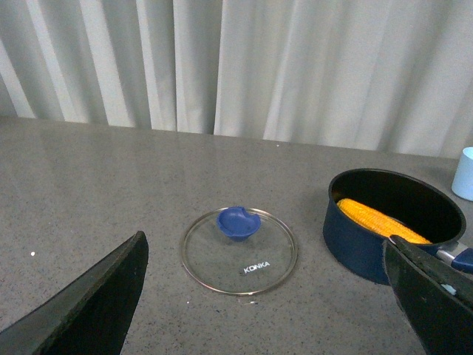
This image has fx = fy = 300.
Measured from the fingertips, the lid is 13.1 inches away.
